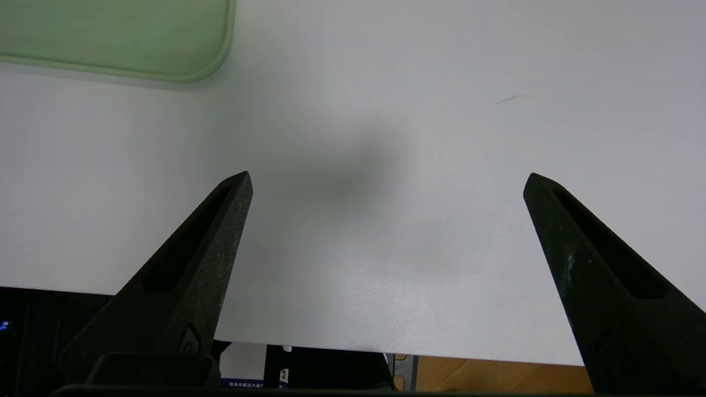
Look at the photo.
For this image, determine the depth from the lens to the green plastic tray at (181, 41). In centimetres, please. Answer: roughly 23.7 centimetres
